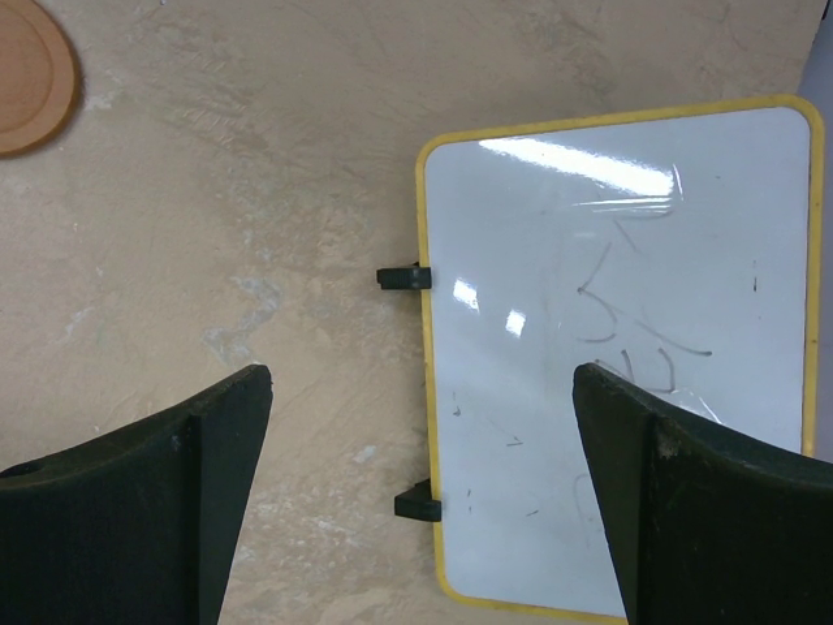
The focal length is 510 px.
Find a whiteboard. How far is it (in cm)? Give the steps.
Pixel: (641, 246)
Edges: (429, 371), (806, 351)
Size in the image = sqrt((806 - 429)^2 + (371 - 351)^2) = 378 px
Physical size: about 20.5 cm
Depth = focal length * physical size / size in the image = 510 * 20.5 / 378 = 27.7 cm
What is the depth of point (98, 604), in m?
0.074
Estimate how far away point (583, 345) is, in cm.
29.4
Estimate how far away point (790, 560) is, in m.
0.063
